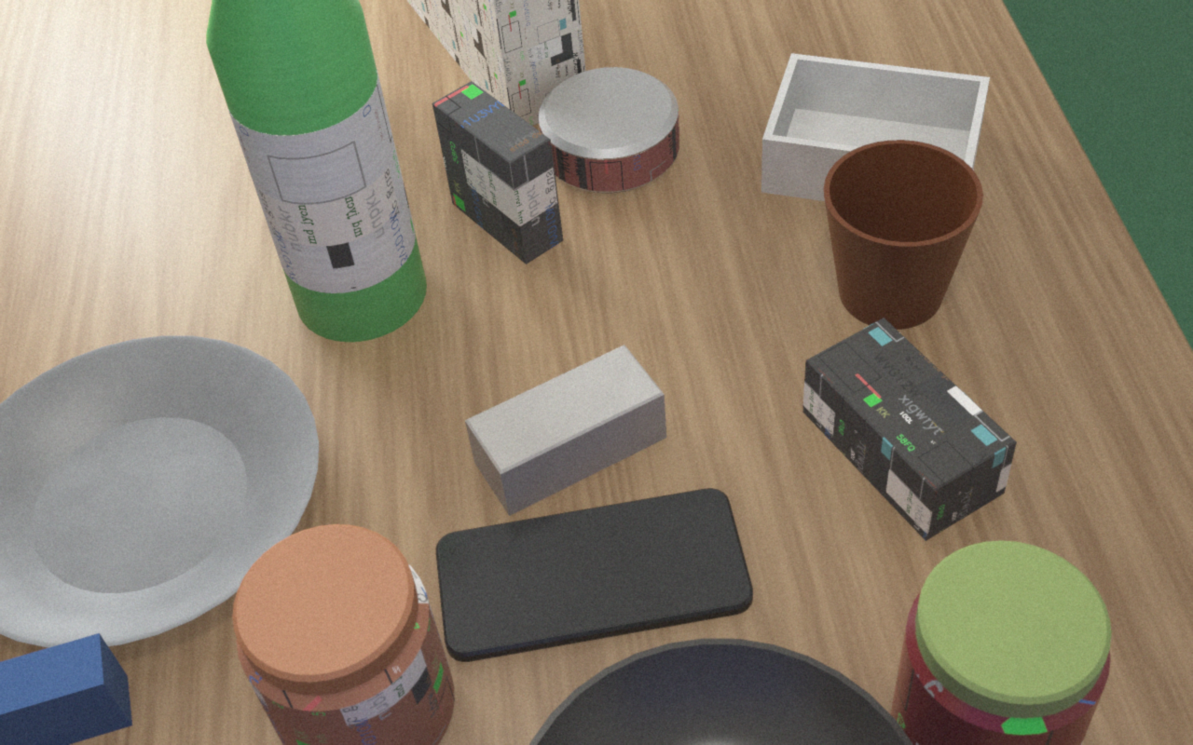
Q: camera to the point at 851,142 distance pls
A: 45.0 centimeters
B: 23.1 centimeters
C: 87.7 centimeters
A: C
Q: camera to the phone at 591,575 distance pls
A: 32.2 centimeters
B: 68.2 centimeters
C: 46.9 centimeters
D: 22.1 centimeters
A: B
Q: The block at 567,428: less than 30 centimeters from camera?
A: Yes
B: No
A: B
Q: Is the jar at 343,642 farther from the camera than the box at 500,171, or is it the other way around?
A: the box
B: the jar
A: A
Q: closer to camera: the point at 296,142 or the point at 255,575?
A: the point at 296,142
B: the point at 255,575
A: B
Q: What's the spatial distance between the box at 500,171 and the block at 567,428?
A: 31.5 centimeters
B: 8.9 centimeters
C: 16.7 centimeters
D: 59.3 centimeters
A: C
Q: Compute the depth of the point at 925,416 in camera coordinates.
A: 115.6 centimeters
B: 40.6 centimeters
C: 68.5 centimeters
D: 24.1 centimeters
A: C
